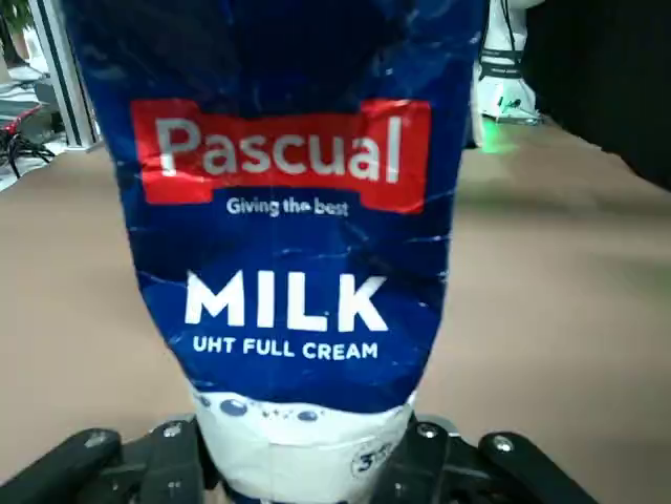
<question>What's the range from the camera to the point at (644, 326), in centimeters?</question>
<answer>Approx. 43.8 centimeters</answer>
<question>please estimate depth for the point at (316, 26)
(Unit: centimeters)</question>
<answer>Approx. 6.2 centimeters</answer>
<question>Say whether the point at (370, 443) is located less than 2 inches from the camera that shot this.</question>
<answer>No</answer>
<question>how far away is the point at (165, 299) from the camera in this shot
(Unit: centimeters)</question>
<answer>Approx. 7.7 centimeters</answer>
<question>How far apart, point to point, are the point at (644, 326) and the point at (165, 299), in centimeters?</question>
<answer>Approx. 51.8 centimeters</answer>
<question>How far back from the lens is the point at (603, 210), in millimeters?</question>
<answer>Approx. 688 millimeters</answer>
